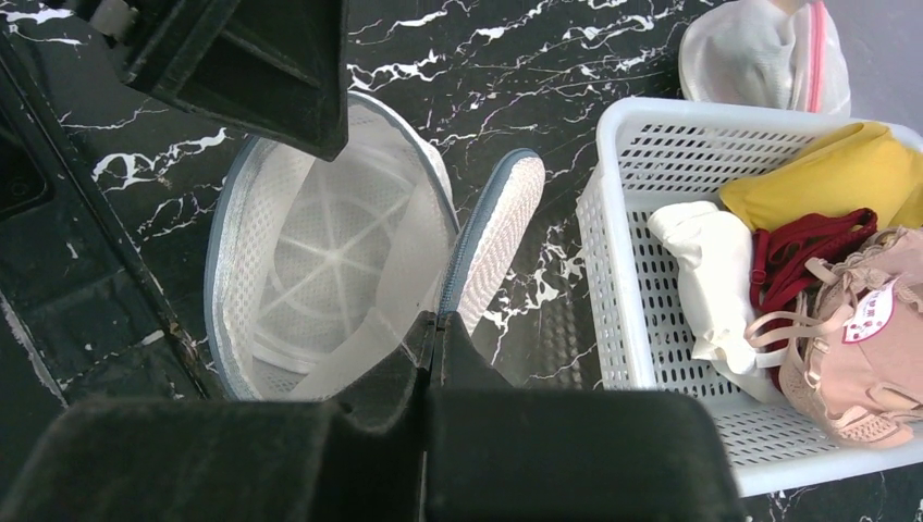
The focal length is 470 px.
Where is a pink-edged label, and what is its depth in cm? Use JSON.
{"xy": [870, 320], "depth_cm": 37.4}
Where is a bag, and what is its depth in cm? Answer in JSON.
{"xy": [761, 53], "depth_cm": 39.7}
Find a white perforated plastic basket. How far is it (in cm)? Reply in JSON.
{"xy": [677, 146], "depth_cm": 37.2}
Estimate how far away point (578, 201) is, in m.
0.419
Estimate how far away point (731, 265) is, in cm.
37.6
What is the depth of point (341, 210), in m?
0.339
